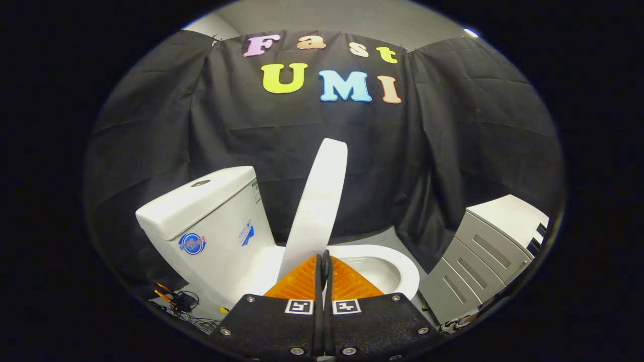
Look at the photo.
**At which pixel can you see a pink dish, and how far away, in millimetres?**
I don't see the pink dish anywhere in the frame.

